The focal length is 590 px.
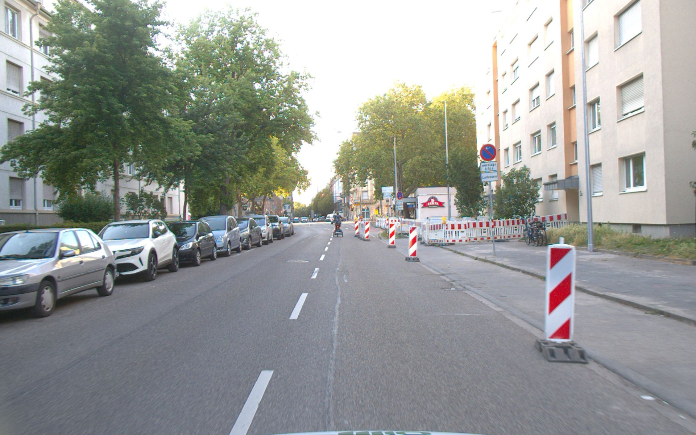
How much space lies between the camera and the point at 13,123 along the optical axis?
3230cm

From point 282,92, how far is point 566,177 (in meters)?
22.4

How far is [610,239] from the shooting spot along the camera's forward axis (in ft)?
68.3

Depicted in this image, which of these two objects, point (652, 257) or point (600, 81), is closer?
point (652, 257)

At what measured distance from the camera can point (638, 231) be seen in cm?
2281

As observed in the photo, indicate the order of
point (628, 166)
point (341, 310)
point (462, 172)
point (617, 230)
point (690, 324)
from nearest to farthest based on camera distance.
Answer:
1. point (690, 324)
2. point (341, 310)
3. point (617, 230)
4. point (628, 166)
5. point (462, 172)

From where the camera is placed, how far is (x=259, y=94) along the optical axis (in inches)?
1690

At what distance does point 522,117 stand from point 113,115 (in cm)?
2668

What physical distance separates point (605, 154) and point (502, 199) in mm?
8520

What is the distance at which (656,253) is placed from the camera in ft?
53.1

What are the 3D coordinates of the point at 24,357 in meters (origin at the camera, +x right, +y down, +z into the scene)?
(-3.62, 1.51, 6.45)

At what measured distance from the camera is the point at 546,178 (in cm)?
3418

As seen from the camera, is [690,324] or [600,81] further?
[600,81]

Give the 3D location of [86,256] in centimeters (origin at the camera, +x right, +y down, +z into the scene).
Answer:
(-508, 76, 1115)

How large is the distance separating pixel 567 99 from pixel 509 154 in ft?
43.9

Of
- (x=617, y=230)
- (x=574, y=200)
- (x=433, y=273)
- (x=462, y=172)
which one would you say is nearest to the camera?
(x=433, y=273)

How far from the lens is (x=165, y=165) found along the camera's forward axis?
2788 cm

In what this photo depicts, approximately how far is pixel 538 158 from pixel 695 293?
26.9 meters

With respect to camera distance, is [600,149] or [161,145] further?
[600,149]

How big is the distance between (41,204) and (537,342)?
113 feet

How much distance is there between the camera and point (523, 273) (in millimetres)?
14730

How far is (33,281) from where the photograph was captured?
9.21 meters

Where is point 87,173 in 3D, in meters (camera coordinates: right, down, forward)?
(-11.70, -1.68, 25.69)
